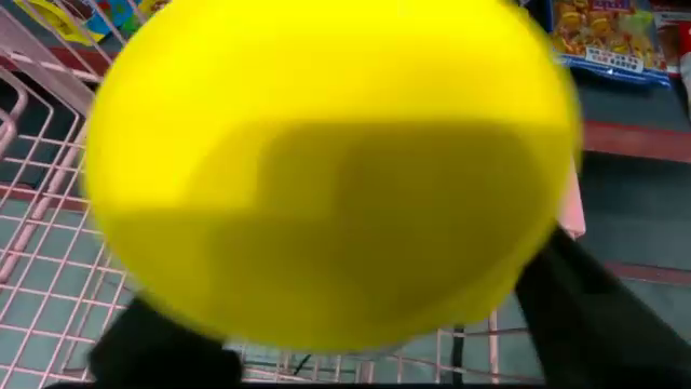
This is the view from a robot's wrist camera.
Please report the distance between the lens and the surface at (644, 335). Roughly is fine. Use a full sentence.
Answer:
The camera sees the surface at (644, 335) at a depth of 7 centimeters.
Need depth of the surface at (619, 266) from the camera. Roughly is fine. Use a full sentence.
Answer:
Along the camera's viewing axis, the surface at (619, 266) is 83 centimeters out.
Estimate the real-world distance between the surface at (621, 317) and the surface at (51, 74). Roughly is fine. Use a full sentence.
Answer:
Going straight from the surface at (621, 317) to the surface at (51, 74) covers 38 centimeters.
How far is the surface at (619, 266) located from the surface at (644, 335)? Roughly is fine. Use a full sentence.
Answer:
The Euclidean distance from the surface at (619, 266) to the surface at (644, 335) measures 98 centimeters.
Could you estimate how far the surface at (674, 103) is from the camera? Roughly is fine. Use a full sentence.
Answer:
Seen from the camera, the surface at (674, 103) lies at a depth of 48 centimeters.
Looking at this photo, is the surface at (51, 74) farther from the camera than the surface at (621, 317)? (Y/N)
Answer:
Y.
In this picture, how far from the camera is the surface at (605, 24)? Roughly is fine. Use a full sentence.
Answer:
Measured from the camera, the surface at (605, 24) is 47 centimeters away.
